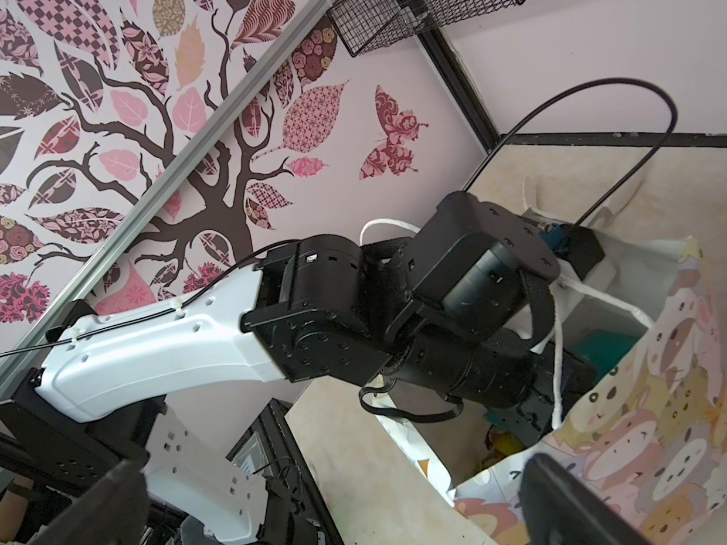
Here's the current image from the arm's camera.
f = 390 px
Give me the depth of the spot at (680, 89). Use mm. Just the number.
580
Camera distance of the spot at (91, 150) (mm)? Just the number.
581
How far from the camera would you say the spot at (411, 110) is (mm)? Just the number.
827
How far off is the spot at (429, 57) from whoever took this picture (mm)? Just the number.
810
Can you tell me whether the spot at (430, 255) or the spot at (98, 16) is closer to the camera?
spot at (430, 255)
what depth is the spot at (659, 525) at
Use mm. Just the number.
313
